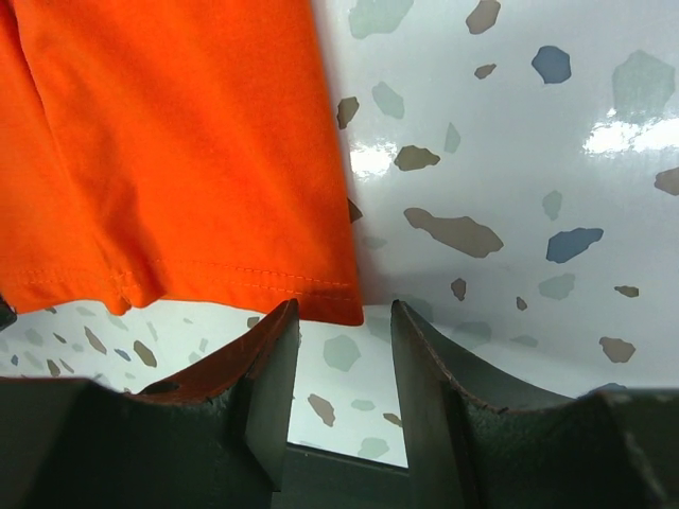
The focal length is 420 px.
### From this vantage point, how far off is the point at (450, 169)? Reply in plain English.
12.3 cm.

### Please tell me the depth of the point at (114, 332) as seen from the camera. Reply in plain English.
The depth is 23.8 cm.

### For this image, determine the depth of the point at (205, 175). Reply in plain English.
About 14.9 cm from the camera.

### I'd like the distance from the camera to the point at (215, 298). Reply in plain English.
Looks like 17.6 cm.

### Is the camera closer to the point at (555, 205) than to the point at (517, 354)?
yes

